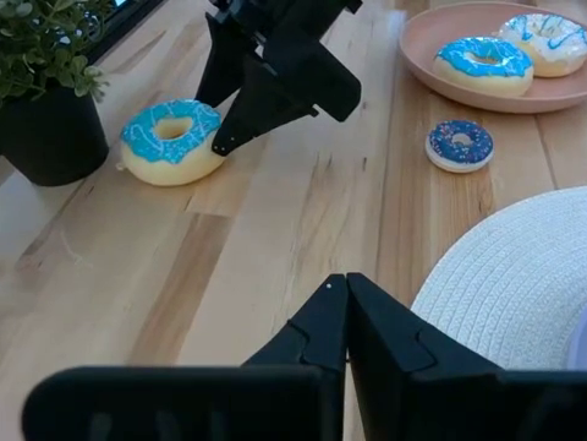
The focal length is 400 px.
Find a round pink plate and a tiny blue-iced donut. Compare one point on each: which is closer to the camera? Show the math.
Round pink plate: pixel (451, 22), depth ≈ 41.9 cm
Tiny blue-iced donut: pixel (460, 145), depth ≈ 29.0 cm
Comparison: 29.0 < 41.9
Closer to the camera: tiny blue-iced donut
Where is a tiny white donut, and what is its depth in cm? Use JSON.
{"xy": [547, 36], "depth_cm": 35.2}
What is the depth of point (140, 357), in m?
0.208
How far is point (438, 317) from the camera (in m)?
0.214
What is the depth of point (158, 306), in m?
0.228
